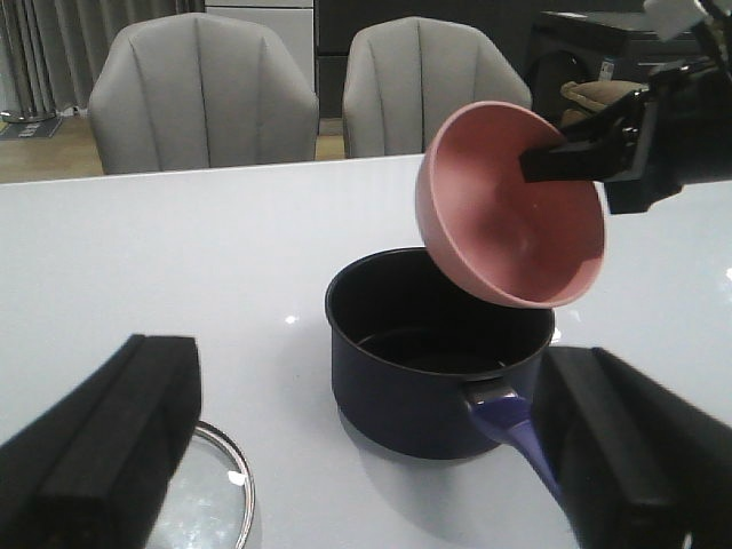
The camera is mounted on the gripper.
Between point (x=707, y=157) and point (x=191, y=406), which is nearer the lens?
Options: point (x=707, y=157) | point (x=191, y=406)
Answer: point (x=191, y=406)
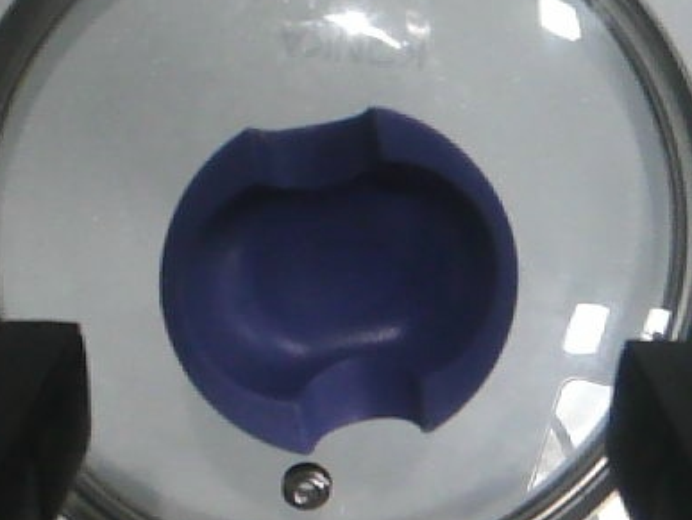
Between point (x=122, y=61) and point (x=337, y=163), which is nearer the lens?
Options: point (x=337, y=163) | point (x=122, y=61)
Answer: point (x=337, y=163)
